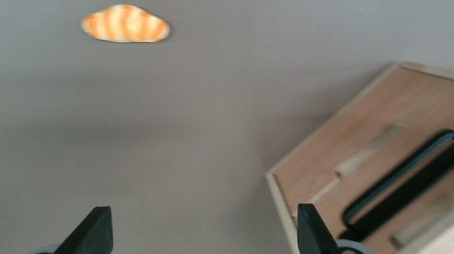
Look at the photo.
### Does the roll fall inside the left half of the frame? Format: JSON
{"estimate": "yes"}

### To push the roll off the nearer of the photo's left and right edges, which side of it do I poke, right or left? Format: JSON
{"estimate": "right"}

